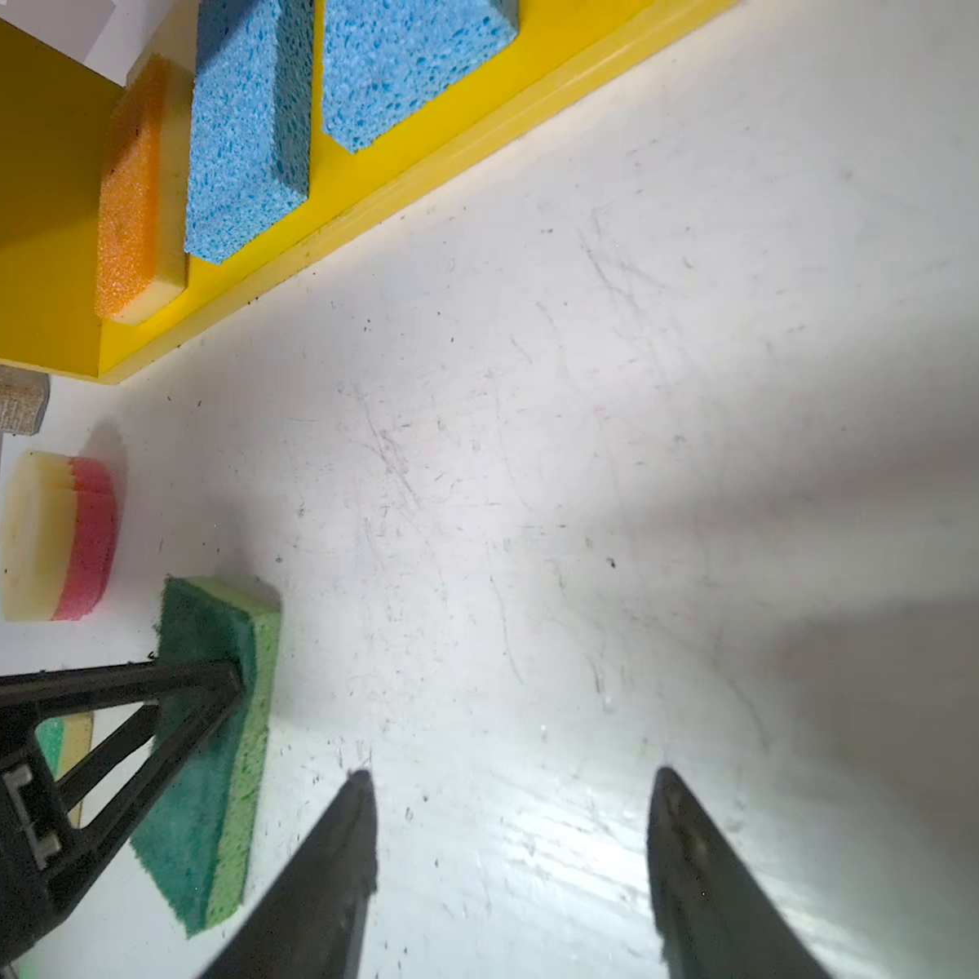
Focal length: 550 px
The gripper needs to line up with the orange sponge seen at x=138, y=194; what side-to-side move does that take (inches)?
It's 7.3 inches to the left.
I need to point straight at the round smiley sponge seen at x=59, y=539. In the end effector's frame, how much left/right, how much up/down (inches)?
Move 10.5 inches to the left and 3.5 inches down.
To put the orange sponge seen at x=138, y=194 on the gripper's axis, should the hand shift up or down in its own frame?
In the end effector's frame, the vertical direction toward the orange sponge seen at x=138, y=194 is up.
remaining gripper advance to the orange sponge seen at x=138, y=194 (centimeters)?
Still 25.0 centimeters.
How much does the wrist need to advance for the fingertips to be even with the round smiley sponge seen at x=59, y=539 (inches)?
About 8.6 inches.
